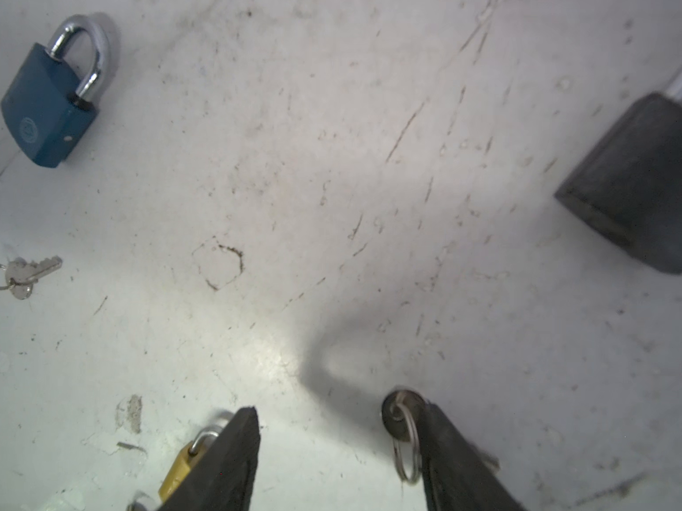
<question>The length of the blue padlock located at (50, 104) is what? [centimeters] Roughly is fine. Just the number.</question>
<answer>6</answer>
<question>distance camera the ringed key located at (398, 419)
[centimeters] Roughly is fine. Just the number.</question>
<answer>10</answer>
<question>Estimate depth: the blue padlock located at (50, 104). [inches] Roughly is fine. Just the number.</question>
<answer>5</answer>
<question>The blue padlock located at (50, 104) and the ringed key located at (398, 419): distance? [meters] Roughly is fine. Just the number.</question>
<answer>0.18</answer>
